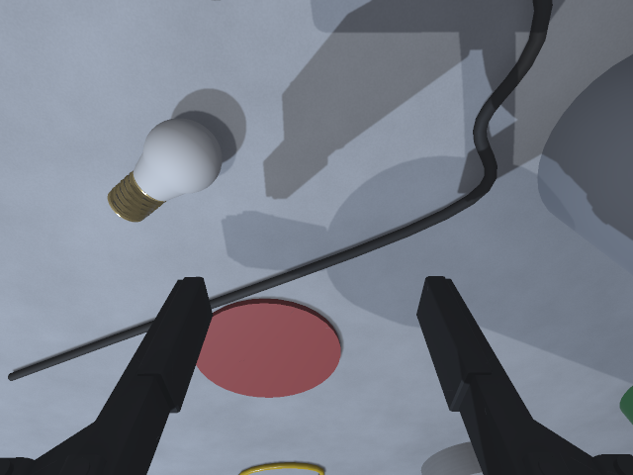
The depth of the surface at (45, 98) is 12cm.
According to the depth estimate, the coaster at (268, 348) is 20cm from the camera.
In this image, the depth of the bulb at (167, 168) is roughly 11cm.
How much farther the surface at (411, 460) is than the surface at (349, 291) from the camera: 12cm.
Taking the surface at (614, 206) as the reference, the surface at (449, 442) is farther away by 18cm.
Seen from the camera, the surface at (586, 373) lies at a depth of 24cm.
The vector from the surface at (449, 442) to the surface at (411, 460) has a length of 4cm.
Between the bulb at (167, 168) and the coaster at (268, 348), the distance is 13cm.
